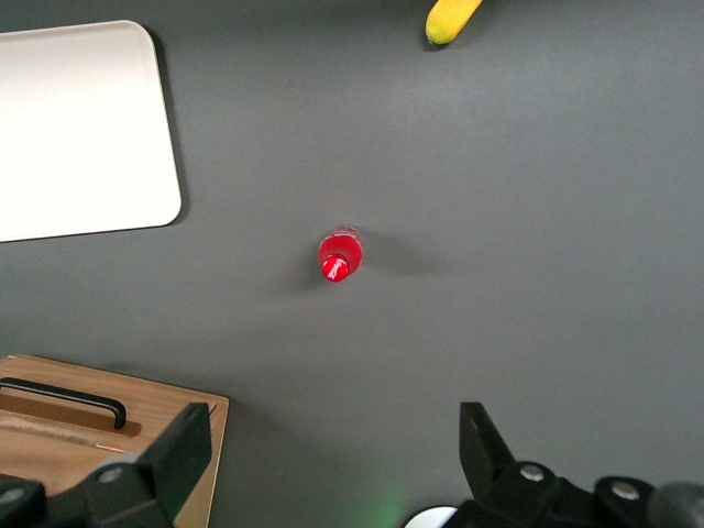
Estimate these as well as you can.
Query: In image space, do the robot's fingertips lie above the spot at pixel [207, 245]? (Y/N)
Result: N.
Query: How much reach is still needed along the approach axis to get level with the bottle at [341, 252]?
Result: About 31.4 cm, forward only.
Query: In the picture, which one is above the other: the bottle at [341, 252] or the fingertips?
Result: The bottle at [341, 252] appears above the fingertips in the picture.
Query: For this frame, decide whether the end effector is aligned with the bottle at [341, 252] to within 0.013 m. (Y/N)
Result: N
